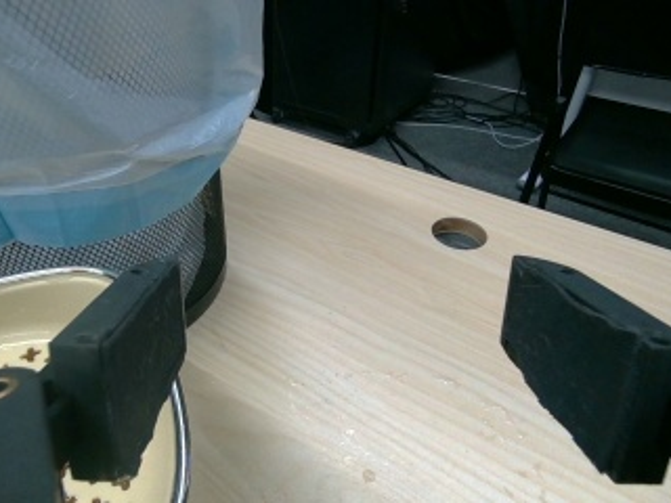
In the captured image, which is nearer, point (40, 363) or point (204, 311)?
point (40, 363)

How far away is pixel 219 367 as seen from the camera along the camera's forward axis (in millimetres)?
302

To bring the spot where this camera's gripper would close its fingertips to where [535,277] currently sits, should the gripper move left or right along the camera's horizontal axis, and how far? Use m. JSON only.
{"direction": "right", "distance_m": 0.037}

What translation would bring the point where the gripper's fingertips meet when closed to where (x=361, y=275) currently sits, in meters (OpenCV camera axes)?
(0.020, 0.014, 0.268)

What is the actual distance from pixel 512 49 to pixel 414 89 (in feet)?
1.623

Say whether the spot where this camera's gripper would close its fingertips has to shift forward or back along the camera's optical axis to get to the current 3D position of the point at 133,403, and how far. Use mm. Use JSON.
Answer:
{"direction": "back", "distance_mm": 44}

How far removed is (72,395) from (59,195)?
0.166m

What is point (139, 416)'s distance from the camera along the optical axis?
2.79 inches

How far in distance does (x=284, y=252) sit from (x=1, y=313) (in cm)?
24.1

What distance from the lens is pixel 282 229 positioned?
42.6 cm

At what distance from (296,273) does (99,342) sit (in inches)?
12.50

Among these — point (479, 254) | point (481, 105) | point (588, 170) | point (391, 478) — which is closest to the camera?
point (391, 478)

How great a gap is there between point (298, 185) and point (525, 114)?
1.975 m

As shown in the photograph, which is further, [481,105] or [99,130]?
[481,105]

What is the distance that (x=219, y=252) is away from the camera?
1.136 feet

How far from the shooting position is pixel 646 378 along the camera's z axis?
2.61 inches

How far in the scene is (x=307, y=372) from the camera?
30.4cm

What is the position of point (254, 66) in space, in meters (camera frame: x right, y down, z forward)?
(-0.049, -0.111, 0.270)

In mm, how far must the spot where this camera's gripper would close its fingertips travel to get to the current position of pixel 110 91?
147

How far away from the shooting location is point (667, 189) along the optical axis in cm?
92.3

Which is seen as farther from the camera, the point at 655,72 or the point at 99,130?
the point at 655,72

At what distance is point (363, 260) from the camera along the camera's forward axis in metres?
0.395

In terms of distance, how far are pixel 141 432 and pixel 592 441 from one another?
0.072 m

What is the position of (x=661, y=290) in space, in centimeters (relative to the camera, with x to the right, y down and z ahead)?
(26.2, 3.1, 38.4)

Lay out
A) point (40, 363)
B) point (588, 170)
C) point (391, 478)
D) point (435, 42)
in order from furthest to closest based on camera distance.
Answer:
point (435, 42)
point (588, 170)
point (391, 478)
point (40, 363)

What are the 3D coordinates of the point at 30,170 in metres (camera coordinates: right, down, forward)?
(-0.131, -0.035, 0.185)

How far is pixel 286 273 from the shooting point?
0.378 meters
